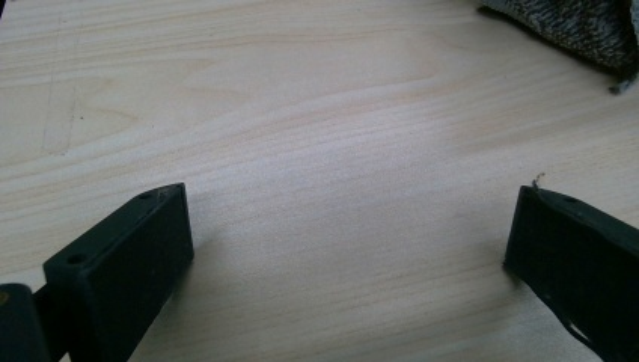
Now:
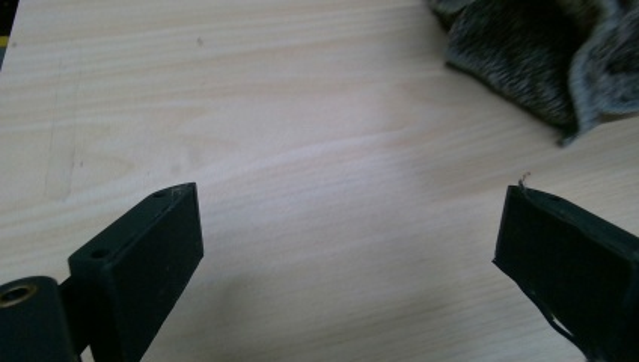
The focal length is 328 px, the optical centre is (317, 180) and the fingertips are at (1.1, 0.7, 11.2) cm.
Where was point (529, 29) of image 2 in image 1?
out of view
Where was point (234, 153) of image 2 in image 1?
[245, 104]
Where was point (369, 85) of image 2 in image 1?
[394, 32]
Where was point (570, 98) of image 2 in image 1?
[629, 34]
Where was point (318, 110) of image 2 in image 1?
[337, 59]
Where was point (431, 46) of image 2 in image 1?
out of view
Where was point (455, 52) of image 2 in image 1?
out of view
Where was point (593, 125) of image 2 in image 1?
out of view
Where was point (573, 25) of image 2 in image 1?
out of view
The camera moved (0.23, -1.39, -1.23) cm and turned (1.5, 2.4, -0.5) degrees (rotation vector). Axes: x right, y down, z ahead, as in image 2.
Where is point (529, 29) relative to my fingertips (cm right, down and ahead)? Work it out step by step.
Same point in image 1: out of view, so can't triangulate
Depth ≈ 12.7 cm
Right of the camera = (x - centre x) × depth / focal length = (529 - 317) × 12.7 / 328 = 8.2 cm
Down from the camera = (y - centre y) × depth / focal length = (29 - 180) × 12.7 / 328 = -5.8 cm
Offset = (right, down, depth) - fingertips = (8.2, -5.8, 12.7) - (1.1, 0.7, 11.2) = (7.1, -6.5, 1.5) cm
Between the fingers? no
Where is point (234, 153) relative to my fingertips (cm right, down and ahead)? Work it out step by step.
Same point in image 1: (245, 104)
Lens distortion: small
With the camera's turn undone = (245, 104) rotated by (-1.5, -2.4, 0.5) degrees = (232, 112)
Shift in y = 112 - 153 = -41 px
Pixels from centre = 112 - 180 = -68 px
Depth = (focal length × move down - pixels from centre × move ahead) / shift = (328 × (-1.39) - (-68) × (-1.23)) / (-41) = (-455.92 - 83.64) / (-41) = -539.56 / (-41) = 13.2 cm
Right of the camera = (x - centre x) × depth / focal length = (234 - 317) × 13.2 / 328 = -3.3 cm
Down from the camera = (y - centre y) × depth / focal length = (153 - 180) × 13.2 / 328 = -1.1 cm
Offset = (right, down, depth) - fingertips = (-3.3, -1.1, 13.2) - (1.1, 0.7, 11.2) = (-4.4, -1.8, 2.0) cm
Between the fingers? no
